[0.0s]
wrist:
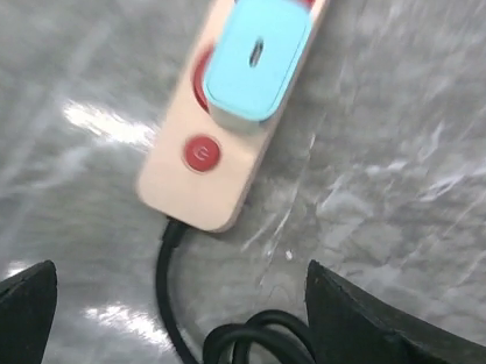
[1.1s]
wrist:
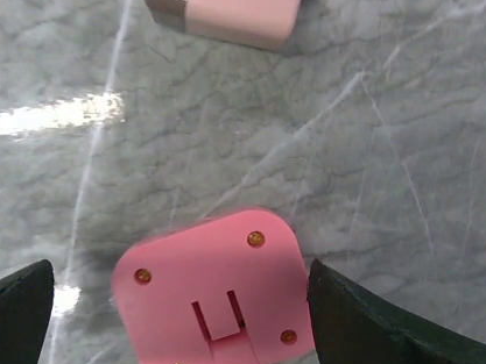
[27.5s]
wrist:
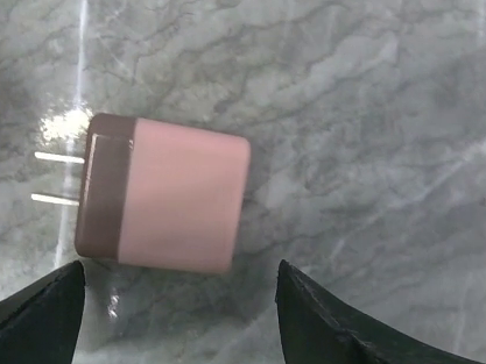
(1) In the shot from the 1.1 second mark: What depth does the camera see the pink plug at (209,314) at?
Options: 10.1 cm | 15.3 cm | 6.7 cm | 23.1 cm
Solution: 15.3 cm
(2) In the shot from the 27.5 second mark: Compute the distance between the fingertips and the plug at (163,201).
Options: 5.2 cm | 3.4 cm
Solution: 3.4 cm
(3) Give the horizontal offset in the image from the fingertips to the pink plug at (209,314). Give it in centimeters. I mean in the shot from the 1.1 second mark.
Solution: right by 1.0 cm
